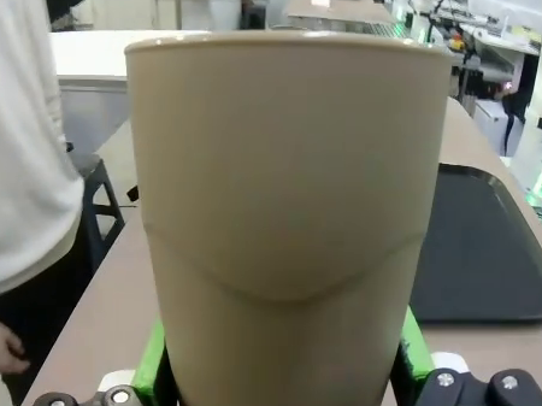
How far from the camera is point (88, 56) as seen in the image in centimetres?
125.0

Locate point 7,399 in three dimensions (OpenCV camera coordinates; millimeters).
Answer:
(-879, 678, 1178)

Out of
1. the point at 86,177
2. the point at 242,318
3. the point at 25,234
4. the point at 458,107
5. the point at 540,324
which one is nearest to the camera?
the point at 242,318

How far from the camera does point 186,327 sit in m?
0.09

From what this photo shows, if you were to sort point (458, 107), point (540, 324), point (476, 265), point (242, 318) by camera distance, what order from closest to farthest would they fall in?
point (242, 318), point (540, 324), point (476, 265), point (458, 107)

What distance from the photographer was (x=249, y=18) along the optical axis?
4.36m

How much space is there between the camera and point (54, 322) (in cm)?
66.8

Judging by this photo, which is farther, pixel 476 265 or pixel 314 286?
pixel 476 265

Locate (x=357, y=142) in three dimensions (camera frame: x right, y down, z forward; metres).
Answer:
(0.013, -0.009, 0.065)

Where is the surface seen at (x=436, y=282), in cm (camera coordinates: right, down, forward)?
(19.1, 9.4, 47.5)

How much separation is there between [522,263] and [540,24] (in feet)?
6.95

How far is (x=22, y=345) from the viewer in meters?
0.59

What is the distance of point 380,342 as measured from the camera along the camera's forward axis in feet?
0.29

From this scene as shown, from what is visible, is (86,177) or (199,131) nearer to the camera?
(199,131)

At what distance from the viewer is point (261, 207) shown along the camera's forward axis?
69mm

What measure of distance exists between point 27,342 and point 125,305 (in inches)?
12.91

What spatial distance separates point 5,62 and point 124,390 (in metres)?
0.54

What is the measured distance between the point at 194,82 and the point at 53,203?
62.1cm

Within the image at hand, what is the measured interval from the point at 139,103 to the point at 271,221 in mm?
31

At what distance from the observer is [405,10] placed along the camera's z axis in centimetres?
254.4

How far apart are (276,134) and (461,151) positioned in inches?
31.19

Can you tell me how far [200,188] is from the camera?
0.231 feet
